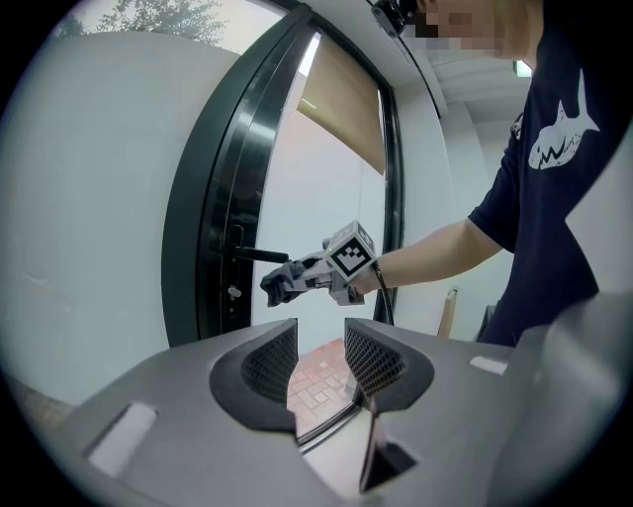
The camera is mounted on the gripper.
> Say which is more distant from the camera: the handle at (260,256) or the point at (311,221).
The point at (311,221).
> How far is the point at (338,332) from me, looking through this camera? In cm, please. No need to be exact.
59 centimetres.
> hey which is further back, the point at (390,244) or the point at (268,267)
The point at (390,244).
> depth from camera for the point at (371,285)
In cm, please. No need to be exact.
28 centimetres.
